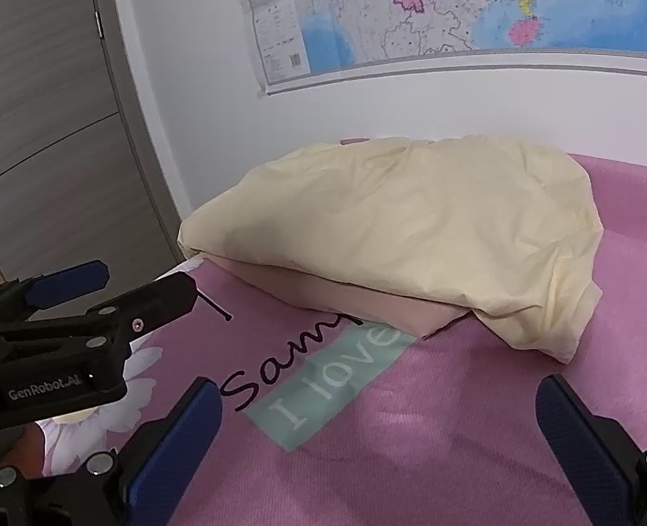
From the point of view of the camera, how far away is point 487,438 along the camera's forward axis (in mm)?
168

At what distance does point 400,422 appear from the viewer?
0.633 feet

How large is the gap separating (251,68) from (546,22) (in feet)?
1.778

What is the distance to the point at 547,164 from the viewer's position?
0.294m

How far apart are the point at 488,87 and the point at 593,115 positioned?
0.118 metres

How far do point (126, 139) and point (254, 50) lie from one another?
2.457 ft

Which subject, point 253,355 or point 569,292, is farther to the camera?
point 253,355

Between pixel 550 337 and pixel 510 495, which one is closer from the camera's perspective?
pixel 510 495

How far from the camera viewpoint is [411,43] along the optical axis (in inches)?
16.18

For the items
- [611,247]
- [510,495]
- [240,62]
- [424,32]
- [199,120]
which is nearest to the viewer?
[510,495]

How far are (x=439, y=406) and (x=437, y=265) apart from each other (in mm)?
80

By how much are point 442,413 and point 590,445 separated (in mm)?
130

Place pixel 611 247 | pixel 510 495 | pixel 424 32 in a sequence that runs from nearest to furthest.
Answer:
1. pixel 510 495
2. pixel 611 247
3. pixel 424 32

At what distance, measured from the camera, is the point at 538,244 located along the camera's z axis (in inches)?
9.35

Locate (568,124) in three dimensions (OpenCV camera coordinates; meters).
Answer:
(0.233, -0.140, 0.314)

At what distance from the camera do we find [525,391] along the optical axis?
0.183m

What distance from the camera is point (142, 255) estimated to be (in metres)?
1.299

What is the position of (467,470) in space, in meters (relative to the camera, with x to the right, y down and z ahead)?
(0.065, 0.097, 0.157)

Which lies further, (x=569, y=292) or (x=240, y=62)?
(x=240, y=62)

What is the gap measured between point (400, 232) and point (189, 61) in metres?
0.863

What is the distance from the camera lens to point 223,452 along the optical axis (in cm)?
20.4

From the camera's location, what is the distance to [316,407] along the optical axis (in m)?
0.217

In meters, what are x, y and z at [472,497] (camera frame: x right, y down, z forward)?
(0.064, 0.105, 0.144)
